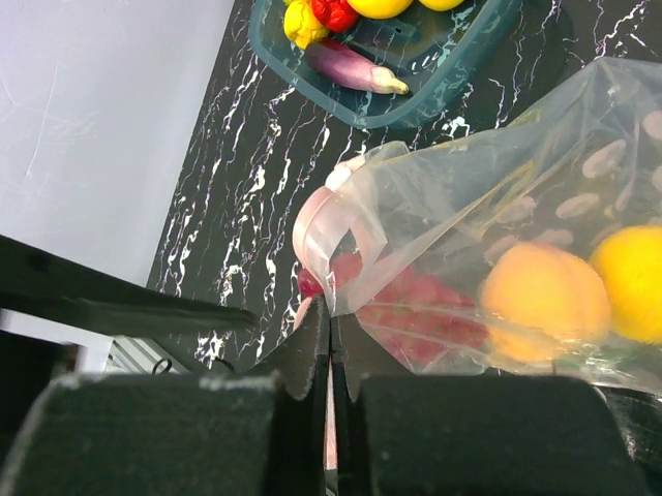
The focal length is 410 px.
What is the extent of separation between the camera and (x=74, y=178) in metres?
0.681

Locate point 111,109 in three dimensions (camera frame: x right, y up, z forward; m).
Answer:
(-0.387, 0.248, 0.693)

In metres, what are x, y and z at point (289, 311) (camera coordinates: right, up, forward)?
(-0.059, -0.075, 0.518)

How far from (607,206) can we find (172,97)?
734mm

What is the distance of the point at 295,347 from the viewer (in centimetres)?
9.5

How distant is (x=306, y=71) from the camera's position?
583mm

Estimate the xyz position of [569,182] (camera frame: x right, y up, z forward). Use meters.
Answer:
(0.181, 0.054, 0.310)

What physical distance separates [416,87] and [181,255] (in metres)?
0.475

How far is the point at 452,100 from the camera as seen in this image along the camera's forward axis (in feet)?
1.403

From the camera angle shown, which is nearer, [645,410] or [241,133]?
[645,410]

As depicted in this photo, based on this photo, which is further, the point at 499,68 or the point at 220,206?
the point at 220,206

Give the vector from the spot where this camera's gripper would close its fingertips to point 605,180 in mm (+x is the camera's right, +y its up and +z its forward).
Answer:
(207, 74, 155)

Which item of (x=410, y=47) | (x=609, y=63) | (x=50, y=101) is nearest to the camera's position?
(x=609, y=63)

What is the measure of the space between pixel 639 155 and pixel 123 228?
0.778 m

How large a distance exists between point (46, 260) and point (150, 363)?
0.628 metres

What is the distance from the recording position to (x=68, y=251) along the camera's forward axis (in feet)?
2.311

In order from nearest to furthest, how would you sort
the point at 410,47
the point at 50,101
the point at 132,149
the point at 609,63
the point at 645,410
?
the point at 645,410 < the point at 609,63 < the point at 410,47 < the point at 50,101 < the point at 132,149

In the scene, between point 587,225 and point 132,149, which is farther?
point 132,149

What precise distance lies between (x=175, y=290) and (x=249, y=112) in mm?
326

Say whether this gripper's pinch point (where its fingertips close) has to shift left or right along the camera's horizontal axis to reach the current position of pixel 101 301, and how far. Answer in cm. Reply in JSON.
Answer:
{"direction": "left", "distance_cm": 8.2}

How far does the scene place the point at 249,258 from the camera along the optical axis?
1.922 ft

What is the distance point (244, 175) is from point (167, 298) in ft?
1.639

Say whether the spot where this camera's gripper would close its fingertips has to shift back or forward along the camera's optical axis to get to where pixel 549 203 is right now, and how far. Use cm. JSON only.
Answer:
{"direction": "forward", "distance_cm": 15.2}

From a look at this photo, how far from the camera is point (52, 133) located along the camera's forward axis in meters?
0.643

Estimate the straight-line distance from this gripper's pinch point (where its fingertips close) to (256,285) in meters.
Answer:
0.433

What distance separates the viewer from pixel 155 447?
30 mm

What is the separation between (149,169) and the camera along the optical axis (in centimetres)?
76.4
